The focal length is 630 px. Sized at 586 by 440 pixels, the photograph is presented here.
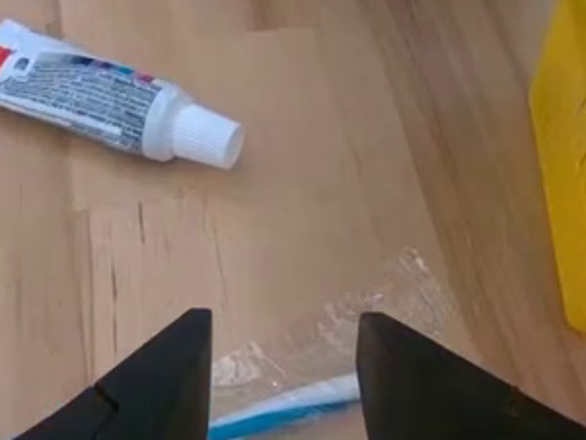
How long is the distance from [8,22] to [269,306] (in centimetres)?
14.0

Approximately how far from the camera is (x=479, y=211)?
8.23 inches

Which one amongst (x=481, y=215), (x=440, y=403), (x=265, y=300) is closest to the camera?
(x=440, y=403)

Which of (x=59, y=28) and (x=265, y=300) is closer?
(x=265, y=300)

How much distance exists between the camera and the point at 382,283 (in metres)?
0.19

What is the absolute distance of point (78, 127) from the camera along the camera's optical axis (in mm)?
197

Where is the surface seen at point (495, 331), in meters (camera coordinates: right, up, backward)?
(0.059, -0.033, -0.191)

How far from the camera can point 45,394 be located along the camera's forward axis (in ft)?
0.55

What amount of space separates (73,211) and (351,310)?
91 mm

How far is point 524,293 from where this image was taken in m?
0.20

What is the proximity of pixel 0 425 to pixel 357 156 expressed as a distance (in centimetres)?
13.6

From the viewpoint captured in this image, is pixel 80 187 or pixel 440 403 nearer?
pixel 440 403

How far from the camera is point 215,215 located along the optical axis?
0.20 metres

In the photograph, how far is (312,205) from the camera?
0.20 meters

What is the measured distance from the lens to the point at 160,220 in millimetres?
195

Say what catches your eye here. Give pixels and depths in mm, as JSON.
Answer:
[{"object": "wrapped blue toothbrush", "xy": [283, 402], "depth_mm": 165}]

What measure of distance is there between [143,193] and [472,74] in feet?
0.41

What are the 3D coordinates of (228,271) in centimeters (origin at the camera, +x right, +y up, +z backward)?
(-2.0, -1.6, -19.0)
